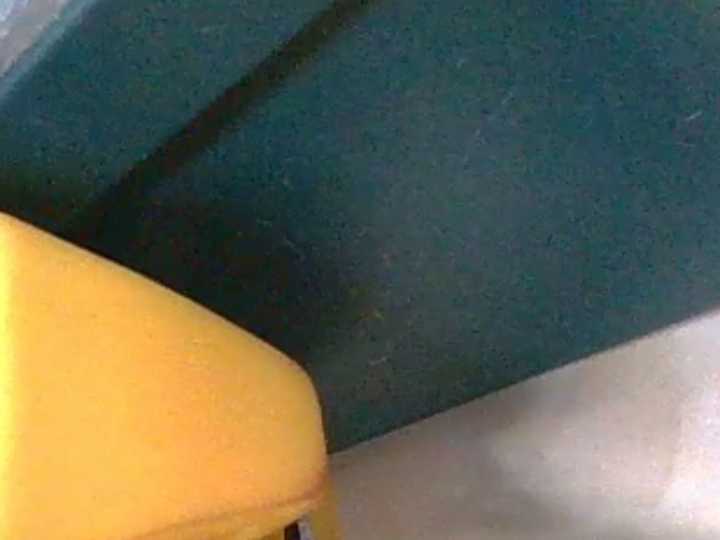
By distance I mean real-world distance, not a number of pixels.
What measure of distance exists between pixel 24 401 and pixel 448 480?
80mm

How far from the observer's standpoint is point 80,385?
0.075 m

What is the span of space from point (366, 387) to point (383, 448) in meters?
0.026

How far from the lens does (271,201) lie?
9.8 cm

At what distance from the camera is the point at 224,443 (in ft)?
0.273

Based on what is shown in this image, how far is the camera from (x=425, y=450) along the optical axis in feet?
0.473

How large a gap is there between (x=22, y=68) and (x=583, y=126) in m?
0.052

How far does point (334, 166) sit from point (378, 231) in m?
0.011

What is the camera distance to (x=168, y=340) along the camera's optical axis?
0.273 feet

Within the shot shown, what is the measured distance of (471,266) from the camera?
10.7 centimetres

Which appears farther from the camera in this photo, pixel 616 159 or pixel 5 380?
pixel 616 159

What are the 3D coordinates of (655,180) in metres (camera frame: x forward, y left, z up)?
(0.097, -0.030, 0.009)

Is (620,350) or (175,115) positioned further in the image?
(620,350)

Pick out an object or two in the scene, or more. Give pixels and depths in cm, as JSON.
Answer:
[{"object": "blue painted tin", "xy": [499, 117], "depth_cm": 9.0}]

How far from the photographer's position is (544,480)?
0.126 meters

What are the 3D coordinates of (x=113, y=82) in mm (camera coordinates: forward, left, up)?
(83, 22, 16)

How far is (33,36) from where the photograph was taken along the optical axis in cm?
8.3
